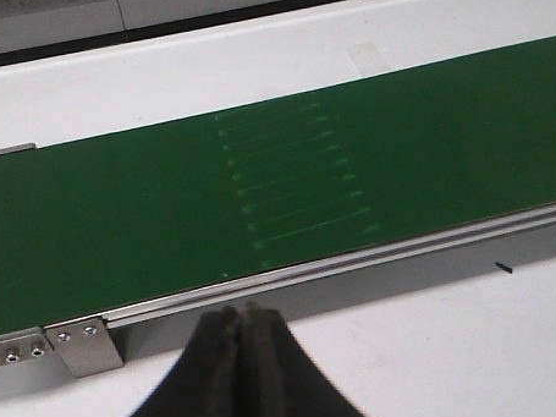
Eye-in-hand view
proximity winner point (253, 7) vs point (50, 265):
point (50, 265)
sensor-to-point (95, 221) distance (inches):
15.4
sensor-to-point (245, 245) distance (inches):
14.8
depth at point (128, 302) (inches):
13.9
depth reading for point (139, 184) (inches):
16.1
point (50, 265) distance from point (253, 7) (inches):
15.2
